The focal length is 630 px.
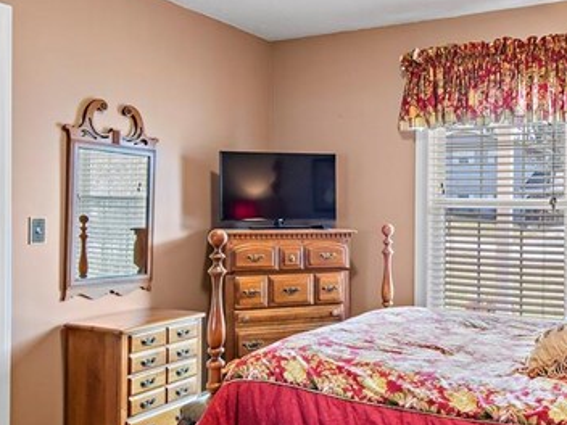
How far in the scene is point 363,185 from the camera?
4541 mm

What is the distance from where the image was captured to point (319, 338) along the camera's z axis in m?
2.43

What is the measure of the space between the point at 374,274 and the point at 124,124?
194cm

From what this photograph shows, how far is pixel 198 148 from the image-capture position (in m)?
4.33

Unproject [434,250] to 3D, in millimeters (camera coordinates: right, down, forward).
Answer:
(1040, 261, 4279)

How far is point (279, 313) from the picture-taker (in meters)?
3.98

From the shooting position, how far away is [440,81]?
4111 millimetres

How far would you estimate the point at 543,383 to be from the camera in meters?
1.88

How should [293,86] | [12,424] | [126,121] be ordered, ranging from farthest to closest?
[293,86] > [126,121] > [12,424]

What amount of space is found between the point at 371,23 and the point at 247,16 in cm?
85

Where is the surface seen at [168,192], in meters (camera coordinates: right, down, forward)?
(-0.72, -0.13, 4.12)

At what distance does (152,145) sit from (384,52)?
1.74 metres

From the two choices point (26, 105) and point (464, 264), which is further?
point (464, 264)

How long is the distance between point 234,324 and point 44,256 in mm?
1145

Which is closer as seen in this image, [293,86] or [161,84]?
[161,84]

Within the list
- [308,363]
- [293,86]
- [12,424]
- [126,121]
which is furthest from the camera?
[293,86]

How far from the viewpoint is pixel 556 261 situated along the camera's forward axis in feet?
12.5

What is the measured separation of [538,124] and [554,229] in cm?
67

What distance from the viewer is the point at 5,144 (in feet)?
10.5

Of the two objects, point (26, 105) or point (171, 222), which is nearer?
point (26, 105)

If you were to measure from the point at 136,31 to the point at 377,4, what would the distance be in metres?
1.48

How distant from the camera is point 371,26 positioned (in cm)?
445

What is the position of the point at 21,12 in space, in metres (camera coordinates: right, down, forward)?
(-1.27, -0.98, 3.29)
